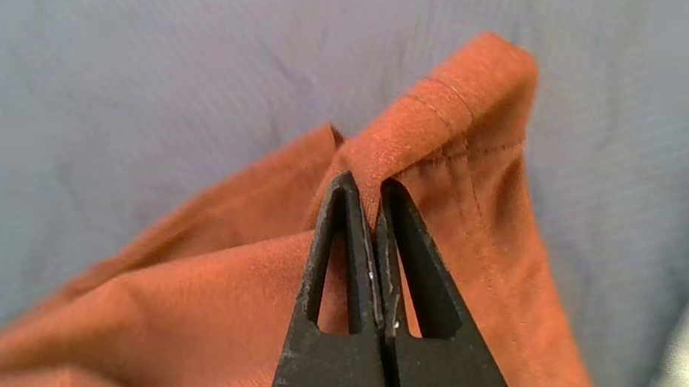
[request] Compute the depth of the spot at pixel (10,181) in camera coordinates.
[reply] 0.302 metres
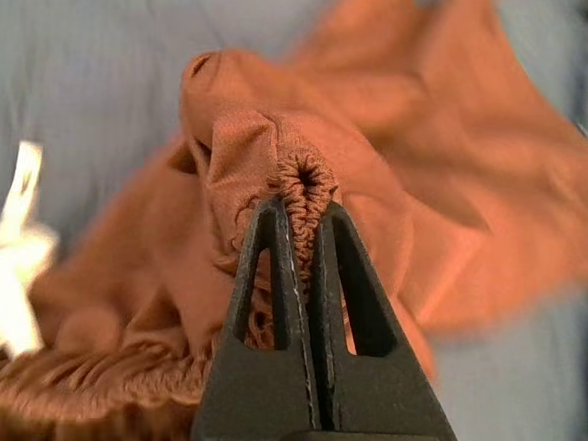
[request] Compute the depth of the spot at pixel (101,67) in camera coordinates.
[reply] 0.272 metres
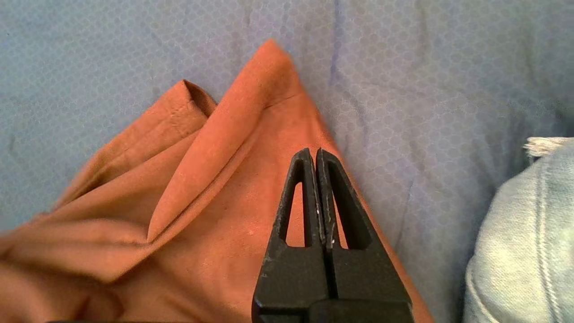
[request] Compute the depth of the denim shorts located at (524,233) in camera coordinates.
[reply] 0.150 metres
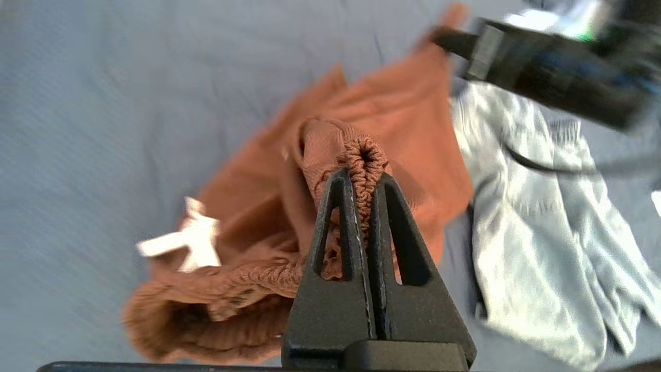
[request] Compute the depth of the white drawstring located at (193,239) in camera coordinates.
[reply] 0.322 metres
